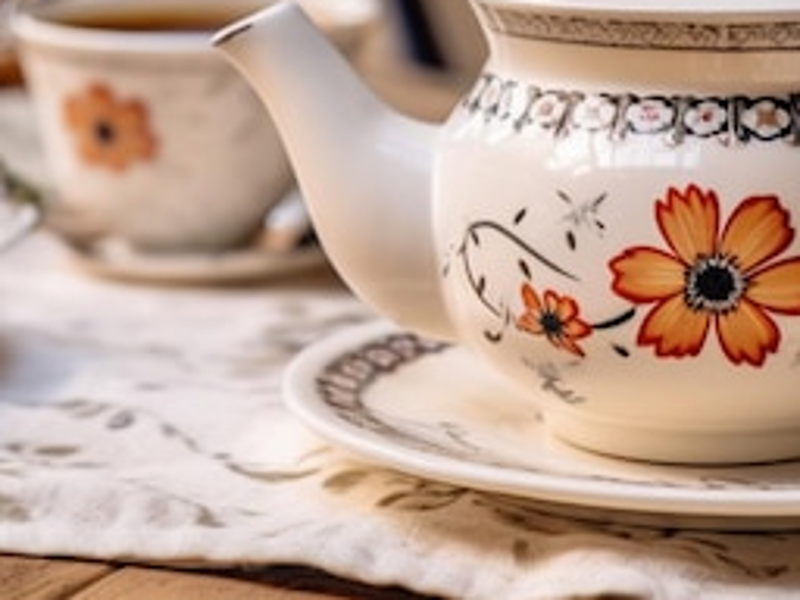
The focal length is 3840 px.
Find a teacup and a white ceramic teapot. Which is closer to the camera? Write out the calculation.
Teacup: pixel (160, 101), depth ≈ 112.7 cm
White ceramic teapot: pixel (704, 185), depth ≈ 84.0 cm
Compare the depths: 84.0 < 112.7
Closer to the camera: white ceramic teapot
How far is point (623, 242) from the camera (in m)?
0.842
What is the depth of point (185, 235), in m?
1.142
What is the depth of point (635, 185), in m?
0.843
